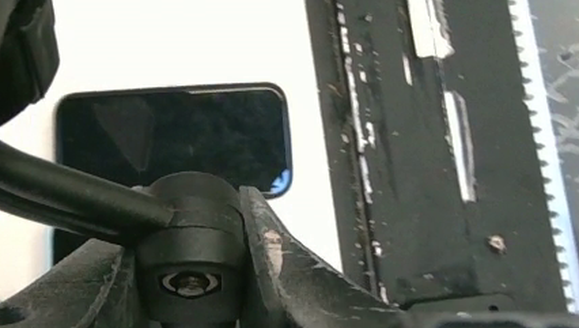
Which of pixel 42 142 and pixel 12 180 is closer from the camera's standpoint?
pixel 12 180

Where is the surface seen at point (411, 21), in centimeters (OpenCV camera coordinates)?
(8.0, -9.6, 40.3)

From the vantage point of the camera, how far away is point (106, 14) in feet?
1.24

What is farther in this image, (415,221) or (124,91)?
(415,221)

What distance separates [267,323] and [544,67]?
1.230ft

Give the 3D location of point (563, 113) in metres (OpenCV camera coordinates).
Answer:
(0.175, -0.034, 0.408)

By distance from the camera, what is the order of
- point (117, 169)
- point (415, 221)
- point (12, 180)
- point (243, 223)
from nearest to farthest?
1. point (12, 180)
2. point (243, 223)
3. point (117, 169)
4. point (415, 221)

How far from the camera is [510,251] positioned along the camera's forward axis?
1.297ft

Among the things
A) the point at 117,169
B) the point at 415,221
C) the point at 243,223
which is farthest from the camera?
the point at 415,221

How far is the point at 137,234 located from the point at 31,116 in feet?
0.99

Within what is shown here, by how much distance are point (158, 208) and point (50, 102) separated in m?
0.30

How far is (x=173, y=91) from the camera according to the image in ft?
1.22

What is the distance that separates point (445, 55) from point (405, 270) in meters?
0.14

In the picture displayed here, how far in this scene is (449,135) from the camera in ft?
1.31

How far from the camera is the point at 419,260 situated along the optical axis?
39.0cm

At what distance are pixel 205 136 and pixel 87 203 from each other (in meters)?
0.28

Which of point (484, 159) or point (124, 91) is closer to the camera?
point (124, 91)

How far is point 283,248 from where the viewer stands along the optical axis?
0.10m

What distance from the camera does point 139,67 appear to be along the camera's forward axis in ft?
1.23

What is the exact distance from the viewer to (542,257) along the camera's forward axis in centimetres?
39.7

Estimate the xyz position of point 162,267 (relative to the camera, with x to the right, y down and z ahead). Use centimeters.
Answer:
(-2.2, 1.8, 10.1)

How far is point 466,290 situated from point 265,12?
0.22 m

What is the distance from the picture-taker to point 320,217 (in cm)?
38.6
